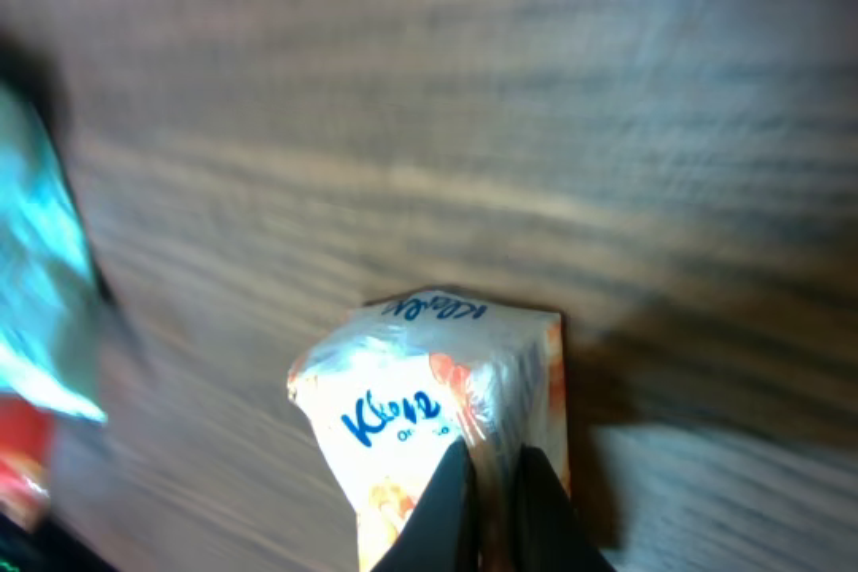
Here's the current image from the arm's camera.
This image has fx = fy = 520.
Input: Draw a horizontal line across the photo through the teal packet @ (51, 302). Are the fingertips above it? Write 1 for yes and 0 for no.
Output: 0
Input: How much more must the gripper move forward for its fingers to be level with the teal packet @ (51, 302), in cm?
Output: 7.9
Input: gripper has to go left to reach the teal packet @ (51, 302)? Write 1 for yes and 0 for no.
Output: 1
